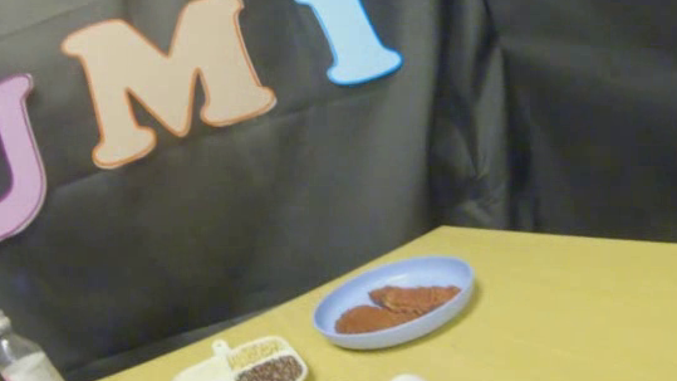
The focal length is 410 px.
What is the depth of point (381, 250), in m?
0.854
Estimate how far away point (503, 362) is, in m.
0.329
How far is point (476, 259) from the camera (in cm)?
58.1
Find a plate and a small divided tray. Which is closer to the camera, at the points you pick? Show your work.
Plate: pixel (422, 270), depth ≈ 55.0 cm
Small divided tray: pixel (232, 371), depth ≈ 42.4 cm
Depths: 42.4 < 55.0
Closer: small divided tray
